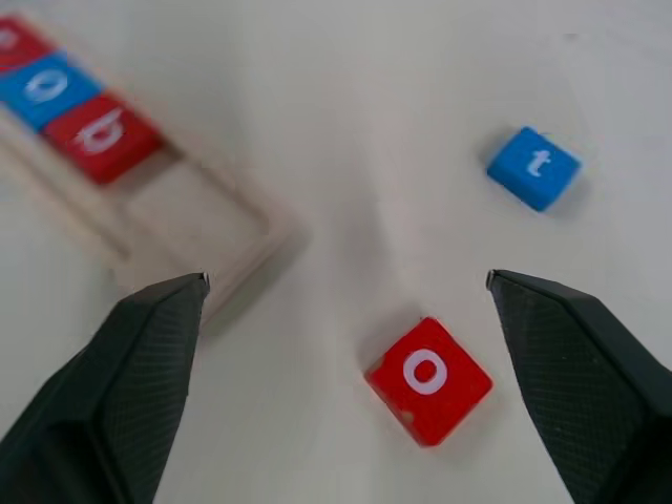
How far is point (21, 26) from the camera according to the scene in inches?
7.54

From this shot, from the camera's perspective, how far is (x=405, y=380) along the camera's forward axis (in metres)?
0.143

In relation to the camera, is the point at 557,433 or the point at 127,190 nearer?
the point at 557,433

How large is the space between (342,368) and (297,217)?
0.206 ft

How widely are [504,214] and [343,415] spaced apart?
11.2 cm

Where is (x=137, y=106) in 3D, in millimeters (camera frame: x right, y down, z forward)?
(-85, -64, 181)

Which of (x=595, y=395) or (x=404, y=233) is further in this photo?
(x=404, y=233)

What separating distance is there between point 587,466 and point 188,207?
0.493 ft

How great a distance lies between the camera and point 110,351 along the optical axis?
6.3cm

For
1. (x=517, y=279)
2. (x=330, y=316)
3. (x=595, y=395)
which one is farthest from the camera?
(x=330, y=316)

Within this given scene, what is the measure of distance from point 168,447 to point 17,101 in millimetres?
167

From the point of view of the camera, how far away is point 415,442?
13.7 cm

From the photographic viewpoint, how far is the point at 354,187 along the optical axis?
18.1 cm

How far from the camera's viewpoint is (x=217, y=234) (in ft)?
0.535

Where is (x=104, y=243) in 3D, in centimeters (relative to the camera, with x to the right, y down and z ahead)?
(-8.5, -0.3, 15.5)

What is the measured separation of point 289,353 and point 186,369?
0.057m

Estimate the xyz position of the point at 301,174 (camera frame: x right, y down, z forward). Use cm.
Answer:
(-1.2, -3.3, 17.9)

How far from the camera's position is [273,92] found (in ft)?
0.644

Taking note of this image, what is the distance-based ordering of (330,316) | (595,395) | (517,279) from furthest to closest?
(330,316) → (517,279) → (595,395)

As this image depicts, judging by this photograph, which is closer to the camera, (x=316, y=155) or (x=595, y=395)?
(x=595, y=395)

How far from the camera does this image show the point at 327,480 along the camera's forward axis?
129mm

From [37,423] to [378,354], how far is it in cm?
10.9

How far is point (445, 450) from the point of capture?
13.7 centimetres
